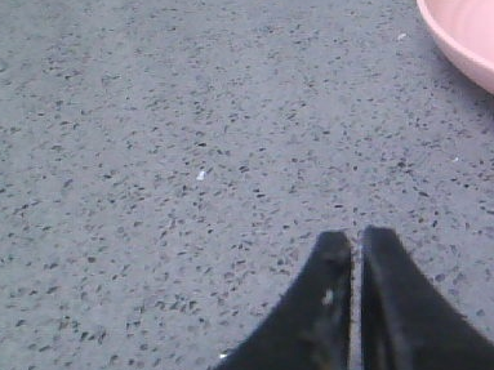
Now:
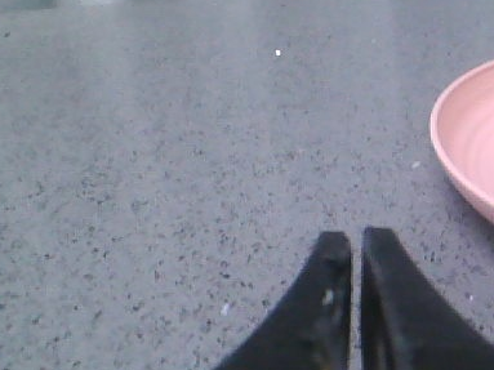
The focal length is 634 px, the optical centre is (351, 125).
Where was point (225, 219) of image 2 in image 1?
[200, 92]
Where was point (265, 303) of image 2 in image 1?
[243, 171]
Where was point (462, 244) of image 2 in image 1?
[448, 110]
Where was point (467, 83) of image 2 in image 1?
out of view
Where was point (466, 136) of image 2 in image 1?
[454, 3]
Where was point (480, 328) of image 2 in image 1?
[465, 187]
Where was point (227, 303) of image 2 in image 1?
[204, 170]
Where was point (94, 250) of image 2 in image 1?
[64, 123]
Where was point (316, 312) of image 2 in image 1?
on the gripper
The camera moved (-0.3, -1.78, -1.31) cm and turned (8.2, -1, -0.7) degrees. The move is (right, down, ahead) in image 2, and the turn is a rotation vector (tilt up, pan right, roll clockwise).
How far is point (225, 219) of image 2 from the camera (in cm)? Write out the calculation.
In image 1: (200, 92)
Lens distortion: small
Without the rotation = (200, 92) rotated by (-8.2, 1, 0.7) degrees = (211, 181)
Disparity in y = 181 − 219 = -38 px
Pixels from centre = 181 − 125 = 56 px
Depth = (focal length × move down − pixels from centre × move ahead) ÷ disparity = (634 × (-1.78) − 56 × (-1.31)) ÷ (-38) = (-1128.52 − (-73.36)) ÷ (-38) = -1055.16 ÷ (-38) = 27.8 cm
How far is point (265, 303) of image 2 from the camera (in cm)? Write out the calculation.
In image 1: (243, 171)
Lens distortion: small
Without the rotation = (243, 171) rotated by (-8.2, 1, 0.7) degrees = (251, 262)
Disparity in y = 262 − 303 = -41 px
Pixels from centre = 262 − 125 = 137 px
Depth = (focal length × move down − pixels from centre × move ahead) ÷ disparity = (634 × (-1.78) − 137 × (-1.31)) ÷ (-41) = (-1128.52 − (-179.47)) ÷ (-41) = -949.05 ÷ (-41) = 23.1 cm
